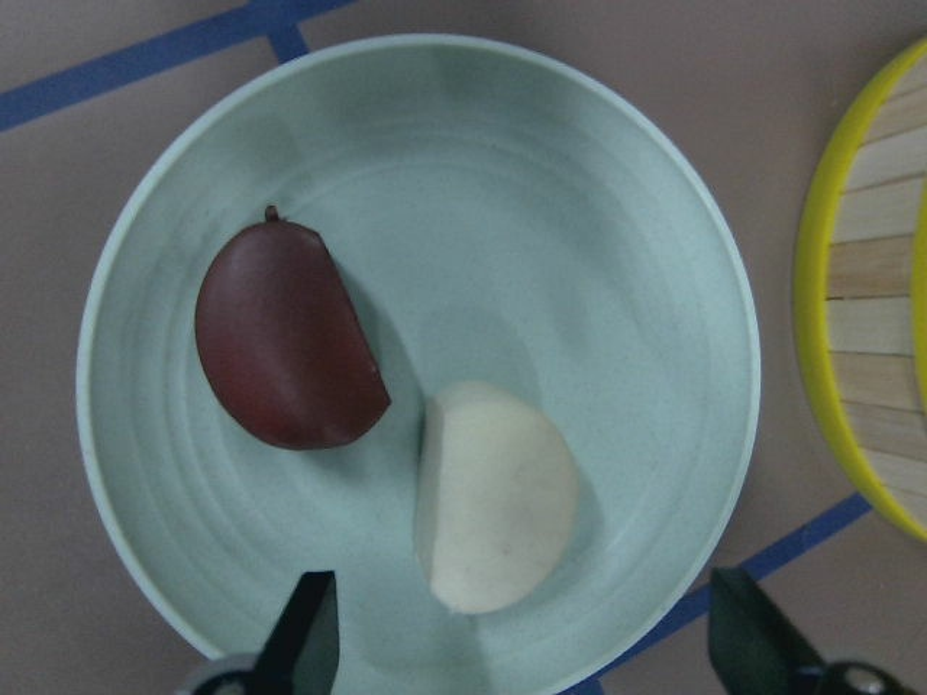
**Question:** How wide do my fingers need to spread to hold the cream bun seen at <494, 500> (cm)? A rough figure will do.
**Answer:** 5

**Question:** Work out how far the brown bun seen at <283, 348> is from the camera's viewpoint. [cm] A rough figure will do.
**Answer:** 17

**Question:** How far is the brown bun seen at <283, 348> from the pale green plate seen at <580, 219> (cm)? A rough figure will do.
**Answer:** 11

